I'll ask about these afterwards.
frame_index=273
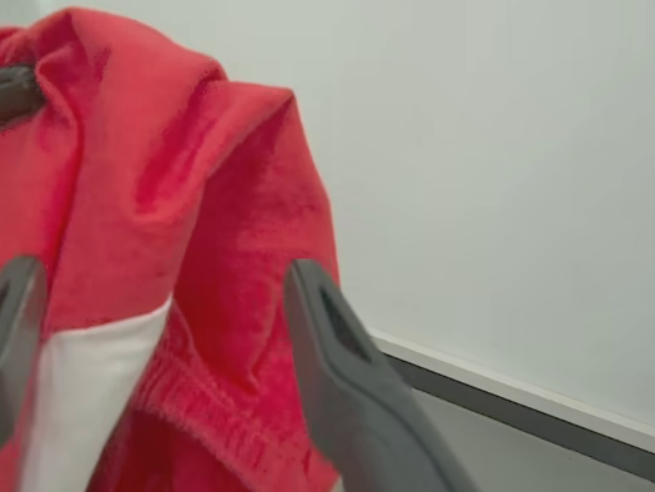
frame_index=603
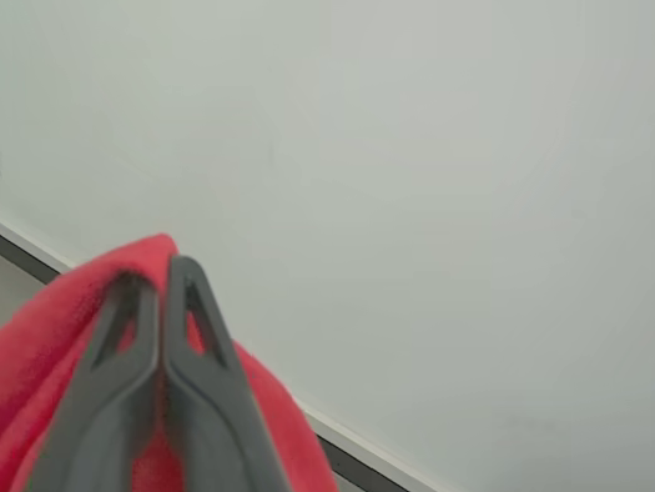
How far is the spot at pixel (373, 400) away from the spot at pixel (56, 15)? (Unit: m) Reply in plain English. Roughly 0.661 m in a straight line.
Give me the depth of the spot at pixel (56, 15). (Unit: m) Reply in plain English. I'd say 0.779 m.
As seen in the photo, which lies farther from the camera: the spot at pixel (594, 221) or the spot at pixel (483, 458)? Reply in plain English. The more distant is the spot at pixel (483, 458).
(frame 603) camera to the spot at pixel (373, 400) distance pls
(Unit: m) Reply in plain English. I'd estimate 0.800 m.
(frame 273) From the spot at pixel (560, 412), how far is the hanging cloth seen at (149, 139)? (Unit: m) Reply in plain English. The distance is about 0.780 m.
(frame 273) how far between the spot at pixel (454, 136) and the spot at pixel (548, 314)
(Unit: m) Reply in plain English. roughly 0.226 m
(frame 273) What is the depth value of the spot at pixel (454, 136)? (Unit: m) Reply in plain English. It's roughly 0.724 m from the lens.
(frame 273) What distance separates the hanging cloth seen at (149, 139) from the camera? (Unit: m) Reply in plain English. 0.107 m, roughly.
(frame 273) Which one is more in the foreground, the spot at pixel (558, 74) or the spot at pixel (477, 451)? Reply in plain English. The spot at pixel (558, 74).
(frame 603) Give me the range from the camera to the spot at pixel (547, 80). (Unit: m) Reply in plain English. It's about 0.616 m away.
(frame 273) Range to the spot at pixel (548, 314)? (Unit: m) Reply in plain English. 0.765 m, roughly.
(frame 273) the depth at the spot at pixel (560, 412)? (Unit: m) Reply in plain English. Around 0.797 m.
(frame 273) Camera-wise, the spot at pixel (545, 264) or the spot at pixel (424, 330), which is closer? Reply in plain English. Going with the spot at pixel (545, 264).
